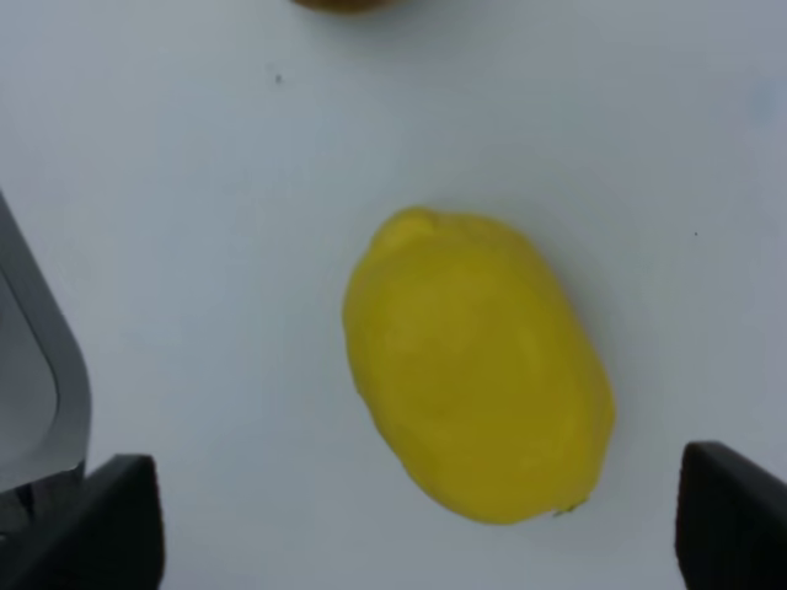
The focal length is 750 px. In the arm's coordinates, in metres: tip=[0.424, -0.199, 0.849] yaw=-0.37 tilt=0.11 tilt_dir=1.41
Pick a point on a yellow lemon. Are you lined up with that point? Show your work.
Yellow lemon: pixel (480, 369)
Going straight down, the gripper lands at: (404, 348)
Gap right in the picture ≈ 0.018 m
Gap up in the picture ≈ -0.006 m
Picture right, in the arm's axes = (cos(yaw), sin(yaw)) = (cos(-0.37), sin(-0.37)) = (0.932, -0.362)
Picture up, in the arm's axes = (-sin(yaw), cos(yaw)) = (0.362, 0.932)
Move = gap right · picture right + gap up · picture up = 0.018 · (0.932, -0.362) + (-0.006) · (0.362, 0.932) = (0.015, -0.012) m
New position = tip + move = (0.424, -0.199) + (0.015, -0.012) = (0.439, -0.211) m
Distance to move = √(0.015² + (-0.012)²) = 0.019 m
Lined up (within 0.02 m)? 0.019 < 0.02, so yes
